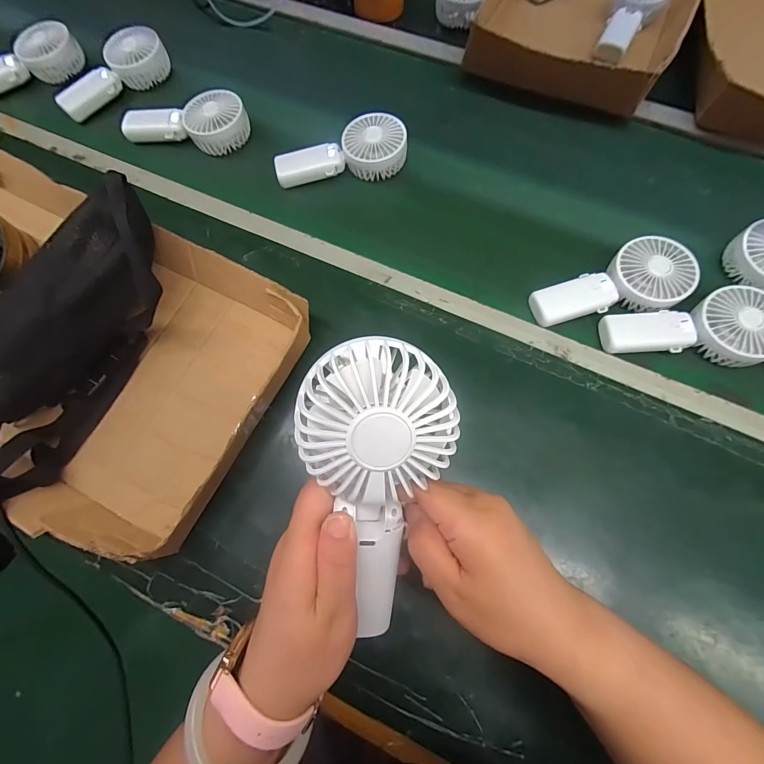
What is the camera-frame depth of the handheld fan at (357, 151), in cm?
51.8
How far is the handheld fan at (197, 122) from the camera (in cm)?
54.5
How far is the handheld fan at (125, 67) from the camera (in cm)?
58.3
